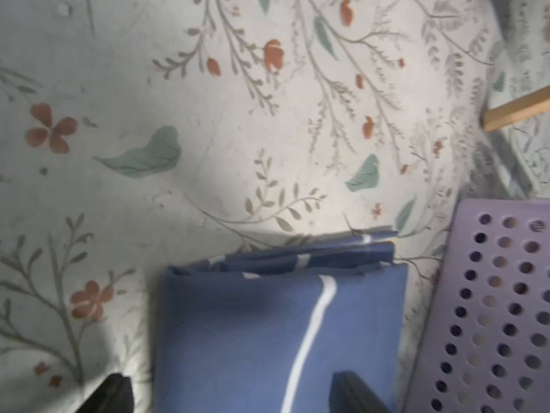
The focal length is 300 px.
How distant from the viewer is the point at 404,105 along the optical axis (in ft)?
0.675

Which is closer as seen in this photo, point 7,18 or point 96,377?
point 7,18

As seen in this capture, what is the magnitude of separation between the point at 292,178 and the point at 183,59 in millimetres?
68

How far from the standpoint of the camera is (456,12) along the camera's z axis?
23.8 centimetres

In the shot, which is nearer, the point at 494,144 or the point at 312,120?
the point at 312,120

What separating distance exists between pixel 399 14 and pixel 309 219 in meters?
0.124

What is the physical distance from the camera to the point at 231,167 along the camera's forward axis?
118mm

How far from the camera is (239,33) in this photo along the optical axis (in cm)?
11.3

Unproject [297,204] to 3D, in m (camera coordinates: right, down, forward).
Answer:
(0.010, -0.001, 0.148)

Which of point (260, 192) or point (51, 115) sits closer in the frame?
point (51, 115)

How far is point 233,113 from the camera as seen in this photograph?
11.6cm

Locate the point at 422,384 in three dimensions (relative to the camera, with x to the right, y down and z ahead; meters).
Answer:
(0.122, 0.142, 0.274)

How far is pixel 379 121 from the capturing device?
0.188 meters

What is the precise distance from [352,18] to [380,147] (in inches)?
2.69

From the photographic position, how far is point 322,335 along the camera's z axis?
0.142 m

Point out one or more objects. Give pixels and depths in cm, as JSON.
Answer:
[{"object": "perforated basket wall", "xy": [495, 321], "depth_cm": 25.0}, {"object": "pillowcase", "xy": [263, 344], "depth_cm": 11.8}]

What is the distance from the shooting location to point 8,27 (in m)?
0.065

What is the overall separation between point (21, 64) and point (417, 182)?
0.233m
